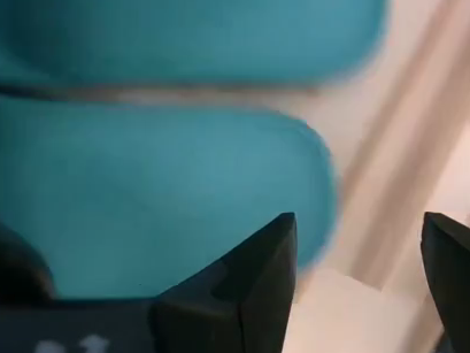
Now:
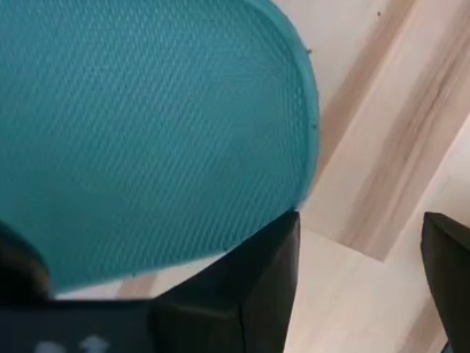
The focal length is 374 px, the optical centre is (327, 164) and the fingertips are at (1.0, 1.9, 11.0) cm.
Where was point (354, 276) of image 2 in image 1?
[359, 301]
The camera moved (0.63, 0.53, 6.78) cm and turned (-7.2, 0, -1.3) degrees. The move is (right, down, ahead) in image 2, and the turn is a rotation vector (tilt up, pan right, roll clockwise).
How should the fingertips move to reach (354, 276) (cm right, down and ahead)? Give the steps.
Same point in image 1: (359, 301)
Lens distortion: small
With the camera's turn undone = (359, 301) rotated by (7.2, 0, 1.3) degrees = (355, 250)
Shift in y = 250 − 276 = -26 px
Pixels from centre = 250 − 164 = 86 px
Depth = (focal length × move down − pixels from centre × move ahead) ÷ shift = (374 × 0.53 − 86 × 6.78) ÷ (-26) = (198.22 − 583.08) ÷ (-26) = -384.86 ÷ (-26) = 14.8 cm
Right of the camera = (x − centre x) × depth ÷ focal length = (354 − 327) × 14.8 ÷ 374 = 1.1 cm
Down from the camera = (y − centre y) × depth ÷ focal length = (276 − 164) × 14.8 ÷ 374 = 4.4 cm
Offset = (right, down, depth) − fingertips = (1.1, 4.4, 14.8) − (1.0, 1.9, 11.0) = (0.1, 2.5, 3.8) cm
Is that point where the fingertips would close? no
